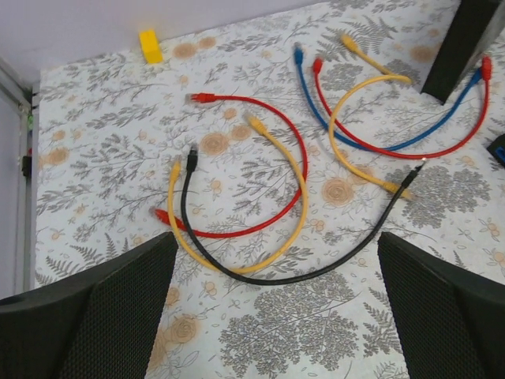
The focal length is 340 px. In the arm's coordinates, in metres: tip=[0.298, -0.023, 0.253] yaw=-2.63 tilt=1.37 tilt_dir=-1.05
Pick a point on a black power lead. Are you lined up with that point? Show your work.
Black power lead: pixel (192, 162)
Where the gripper would land, going straight down: (292, 318)
Gap right in the picture ≈ -0.131 m
Gap up in the picture ≈ 0.194 m
Picture right, in the arm's axes = (cos(yaw), sin(yaw)) = (cos(-2.63), sin(-2.63)) = (-0.872, -0.490)
Picture up, in the arm's axes = (-sin(yaw), cos(yaw)) = (0.490, -0.872)
Move = gap right · picture right + gap up · picture up = -0.131 · (-0.872, -0.490) + 0.194 · (0.490, -0.872) = (0.209, -0.105) m
Goal = tip + move = (0.298, -0.023) + (0.209, -0.105) = (0.507, -0.128) m
Distance to move = √(0.209² + (-0.105)²) = 0.234 m
Lined up (within 0.02 m)? 0.234 ≥ 0.02, so no
